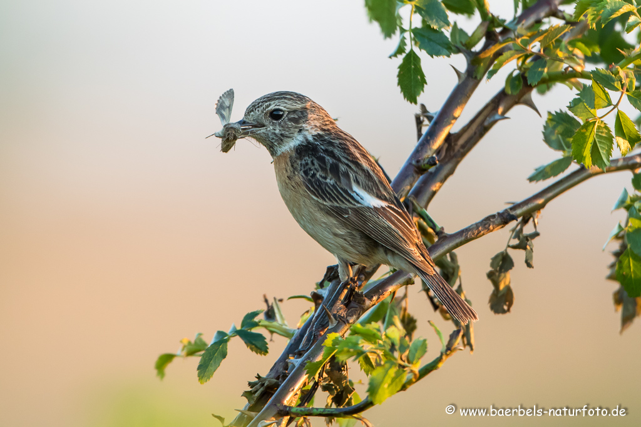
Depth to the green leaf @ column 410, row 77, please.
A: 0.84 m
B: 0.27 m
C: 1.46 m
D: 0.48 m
B: 0.27 m
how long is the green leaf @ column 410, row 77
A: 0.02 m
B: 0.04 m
A: 0.02 m
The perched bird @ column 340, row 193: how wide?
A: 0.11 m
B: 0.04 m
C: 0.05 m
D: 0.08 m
B: 0.04 m
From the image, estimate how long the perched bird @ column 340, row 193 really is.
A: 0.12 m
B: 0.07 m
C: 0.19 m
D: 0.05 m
A: 0.12 m
